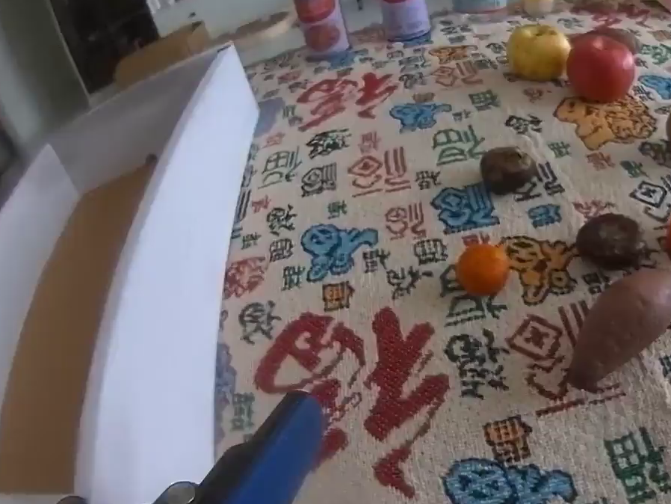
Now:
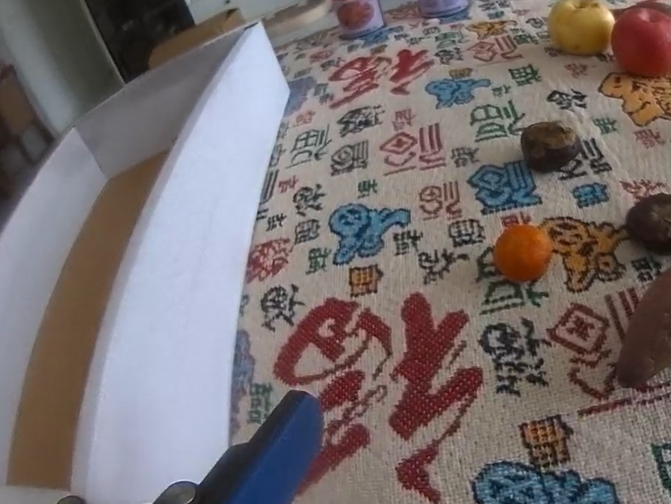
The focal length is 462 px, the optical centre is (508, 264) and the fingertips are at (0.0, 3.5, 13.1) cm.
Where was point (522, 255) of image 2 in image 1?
[482, 271]
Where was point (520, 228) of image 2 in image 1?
[480, 247]
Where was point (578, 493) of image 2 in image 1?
[539, 484]
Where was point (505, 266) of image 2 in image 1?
[467, 282]
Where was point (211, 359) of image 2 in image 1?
[195, 370]
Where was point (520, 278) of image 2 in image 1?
[480, 293]
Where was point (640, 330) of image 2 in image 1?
[590, 338]
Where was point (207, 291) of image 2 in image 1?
[189, 306]
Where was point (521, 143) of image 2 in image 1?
[480, 167]
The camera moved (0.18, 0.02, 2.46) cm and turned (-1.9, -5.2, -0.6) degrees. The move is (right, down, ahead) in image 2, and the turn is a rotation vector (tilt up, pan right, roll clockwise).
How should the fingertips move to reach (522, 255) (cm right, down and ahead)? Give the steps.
In image 1: (482, 271)
Lens distortion: small
Without the rotation = (482, 271) rotated by (1.9, 5.2, 0.6) degrees = (524, 256)
Parallax in x = 524 - 522 = 2 px, too small to triangulate
Estimated depth ≈ 24.7 cm
Right of the camera = (x - centre x) * depth / focal length = (522 - 508) * 24.7 / 462 = 0.7 cm
Down from the camera = (y - centre y) * depth / focal length = (255 - 264) * 24.7 / 462 = -0.5 cm
Offset = (right, down, depth) - fingertips = (0.7, -0.5, 24.7) - (0.0, 3.5, 13.1) = (0.7, -4.0, 11.6) cm
Between the fingers? no
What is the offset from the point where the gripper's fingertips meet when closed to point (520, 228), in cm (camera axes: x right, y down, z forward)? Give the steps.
In image 1: (480, 247)
Lens distortion: small
Without the rotation = (480, 247) rotated by (1.9, 5.2, 0.6) degrees = (522, 232)
Parallax in y = 232 - 228 = 4 px, too small to triangulate
Estimated depth ≈ 25.4 cm
Right of the camera = (x - centre x) * depth / focal length = (520 - 508) * 25.4 / 462 = 0.7 cm
Down from the camera = (y - centre y) * depth / focal length = (228 - 264) * 25.4 / 462 = -2.0 cm
Offset = (right, down, depth) - fingertips = (0.7, -2.0, 25.4) - (0.0, 3.5, 13.1) = (0.7, -5.5, 12.3) cm
Between the fingers? no
